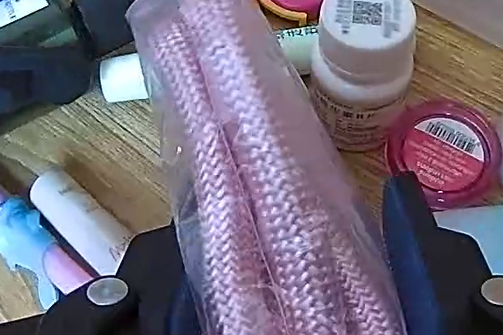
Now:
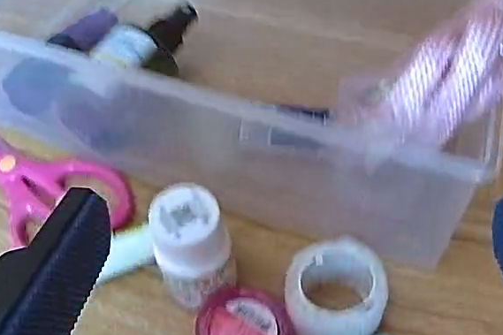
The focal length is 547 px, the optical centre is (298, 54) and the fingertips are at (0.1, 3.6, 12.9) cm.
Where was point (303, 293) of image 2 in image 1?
out of view
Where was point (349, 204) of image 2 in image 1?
out of view
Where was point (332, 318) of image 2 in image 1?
out of view
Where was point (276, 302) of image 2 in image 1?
[489, 131]
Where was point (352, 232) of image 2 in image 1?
out of view
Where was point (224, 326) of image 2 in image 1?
[419, 147]
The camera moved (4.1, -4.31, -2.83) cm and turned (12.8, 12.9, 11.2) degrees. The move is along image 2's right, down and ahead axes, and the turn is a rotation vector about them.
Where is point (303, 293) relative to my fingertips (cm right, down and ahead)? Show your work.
Match in image 1: out of view, so can't triangulate
Depth ≈ 18.4 cm
Right of the camera ≈ 0.2 cm
Down from the camera ≈ 8.6 cm
From the fingertips = (right, down, depth) - fingertips = (0.2, 8.6, 18.4) - (0.1, 3.6, 12.9) = (0.1, 5.0, 5.5) cm
Between the fingers? no
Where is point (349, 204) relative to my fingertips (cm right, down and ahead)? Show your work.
Match in image 1: out of view, so can't triangulate
Depth ≈ 19.9 cm
Right of the camera = (x - centre x) × depth / focal length = (349 - 298) × 19.9 / 547 = 1.9 cm
Down from the camera = (y - centre y) × depth / focal length = (204 - 54) × 19.9 / 547 = 5.5 cm
From the fingertips = (right, down, depth) - fingertips = (1.9, 5.5, 19.9) - (0.1, 3.6, 12.9) = (1.8, 1.9, 7.0) cm
Between the fingers? no
